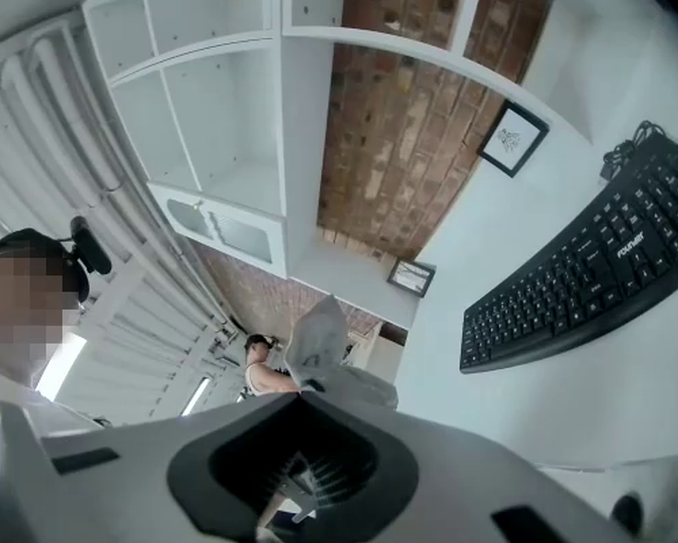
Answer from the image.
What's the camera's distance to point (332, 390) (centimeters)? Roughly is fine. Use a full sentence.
The distance from the camera to point (332, 390) is 16 centimeters.

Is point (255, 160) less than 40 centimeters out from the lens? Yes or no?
no

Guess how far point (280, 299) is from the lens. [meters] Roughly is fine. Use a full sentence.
Measured from the camera, point (280, 299) is 1.84 meters away.

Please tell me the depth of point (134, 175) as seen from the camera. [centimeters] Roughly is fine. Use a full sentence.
The camera is separated from point (134, 175) by 92 centimeters.

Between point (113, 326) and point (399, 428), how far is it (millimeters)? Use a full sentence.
A string stretched from point (399, 428) to point (113, 326) would measure 2541 millimeters.

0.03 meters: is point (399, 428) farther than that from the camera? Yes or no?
yes

